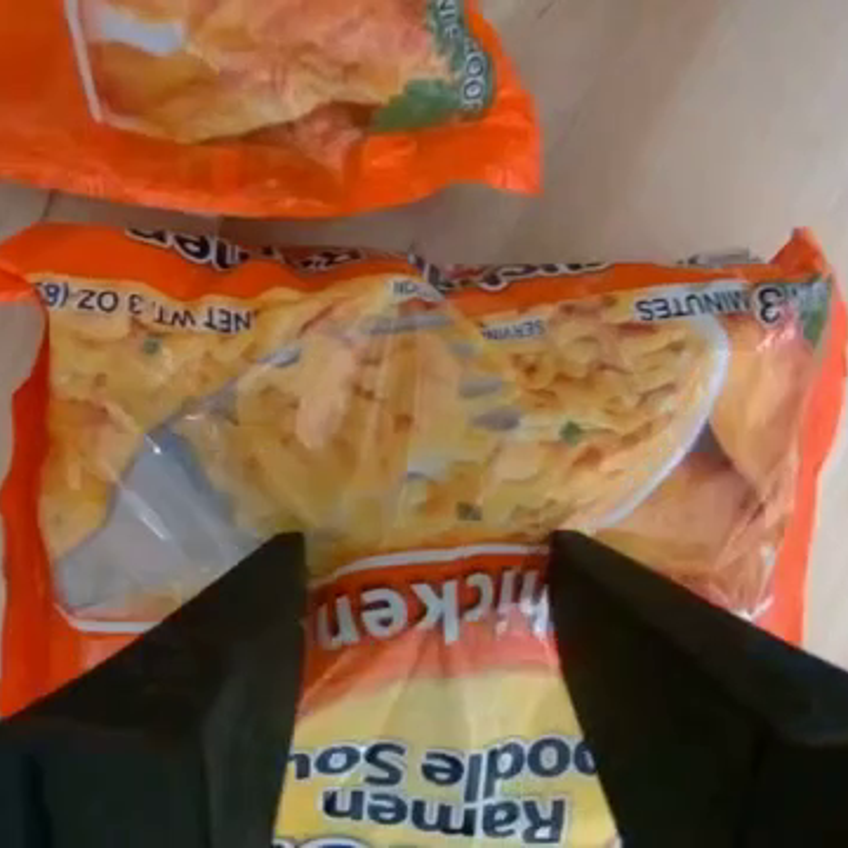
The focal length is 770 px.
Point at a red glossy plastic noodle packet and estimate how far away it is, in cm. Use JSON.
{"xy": [413, 411], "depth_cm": 9.5}
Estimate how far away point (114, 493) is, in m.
0.10
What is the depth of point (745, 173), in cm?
14.0
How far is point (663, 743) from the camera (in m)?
0.07
